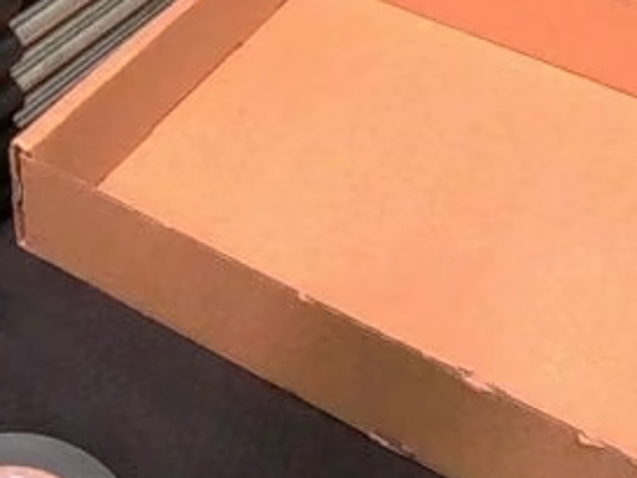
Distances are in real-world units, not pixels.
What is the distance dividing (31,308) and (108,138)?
0.197ft

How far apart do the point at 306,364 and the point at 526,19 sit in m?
0.20

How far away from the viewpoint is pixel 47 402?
22.6 centimetres

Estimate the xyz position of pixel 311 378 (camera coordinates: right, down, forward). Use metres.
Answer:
(-0.002, 0.035, 0.235)

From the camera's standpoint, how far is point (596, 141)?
344mm

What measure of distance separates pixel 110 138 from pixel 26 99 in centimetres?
3.8

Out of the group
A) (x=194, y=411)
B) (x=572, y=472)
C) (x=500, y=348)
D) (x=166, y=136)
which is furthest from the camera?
(x=166, y=136)

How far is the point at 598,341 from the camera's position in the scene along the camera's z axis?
276mm

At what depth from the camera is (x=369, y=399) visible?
0.751 feet

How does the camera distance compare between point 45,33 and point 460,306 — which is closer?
point 45,33

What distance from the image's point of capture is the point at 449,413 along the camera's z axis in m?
0.22

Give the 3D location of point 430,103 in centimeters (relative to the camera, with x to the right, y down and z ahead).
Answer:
(3.9, -4.9, 34.2)

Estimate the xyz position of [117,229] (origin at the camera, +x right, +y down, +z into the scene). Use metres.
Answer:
(-0.052, -0.002, 0.234)

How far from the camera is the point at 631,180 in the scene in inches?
13.04

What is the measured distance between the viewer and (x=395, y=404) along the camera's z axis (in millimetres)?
226

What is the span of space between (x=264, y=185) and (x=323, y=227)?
0.02m

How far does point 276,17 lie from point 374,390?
0.622ft

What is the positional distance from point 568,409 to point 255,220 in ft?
0.34

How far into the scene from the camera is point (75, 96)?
24.9 cm

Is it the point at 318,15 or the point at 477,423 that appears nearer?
the point at 477,423

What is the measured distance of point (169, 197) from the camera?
285 millimetres

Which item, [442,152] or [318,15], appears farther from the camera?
[318,15]

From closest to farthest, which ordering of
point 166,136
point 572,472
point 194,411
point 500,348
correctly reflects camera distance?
point 572,472 → point 194,411 → point 500,348 → point 166,136
